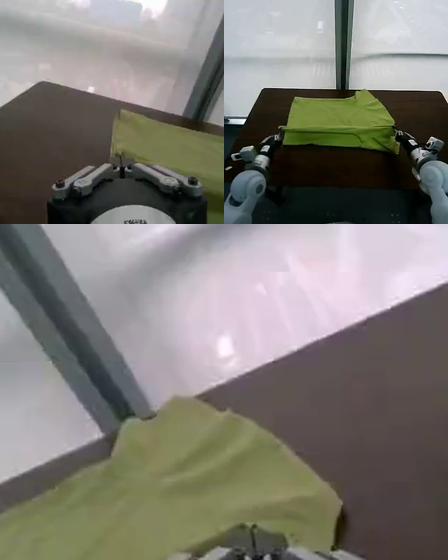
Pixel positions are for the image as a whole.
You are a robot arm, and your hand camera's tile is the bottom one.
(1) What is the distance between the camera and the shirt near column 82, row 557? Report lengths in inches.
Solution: around 14.8 inches
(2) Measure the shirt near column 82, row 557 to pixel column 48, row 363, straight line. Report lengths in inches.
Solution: around 16.6 inches
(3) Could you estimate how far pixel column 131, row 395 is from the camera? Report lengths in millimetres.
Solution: around 755 millimetres
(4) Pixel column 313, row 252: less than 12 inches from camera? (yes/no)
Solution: no
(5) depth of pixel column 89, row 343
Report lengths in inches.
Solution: around 27.9 inches
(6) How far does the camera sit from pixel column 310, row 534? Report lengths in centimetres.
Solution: around 28.9 centimetres
